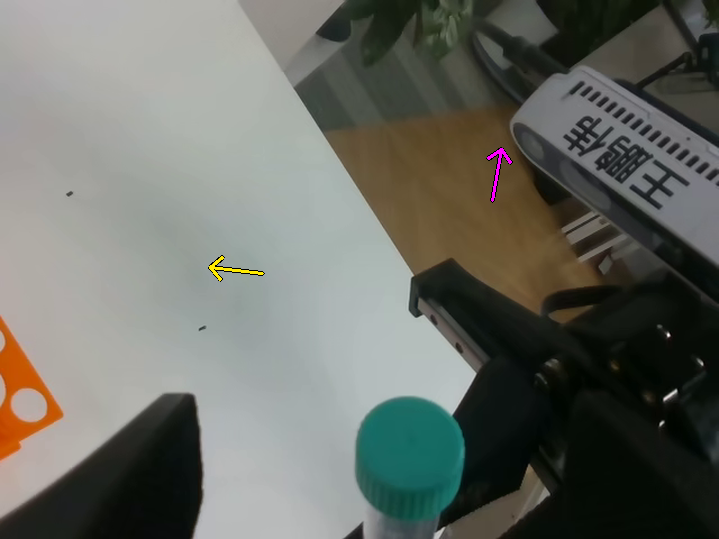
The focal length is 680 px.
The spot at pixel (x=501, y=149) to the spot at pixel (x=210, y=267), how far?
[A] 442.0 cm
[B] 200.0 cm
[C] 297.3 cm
[C]
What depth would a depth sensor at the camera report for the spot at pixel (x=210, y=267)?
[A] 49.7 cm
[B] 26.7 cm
[A]
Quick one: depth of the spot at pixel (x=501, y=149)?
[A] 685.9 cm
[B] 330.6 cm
[B]
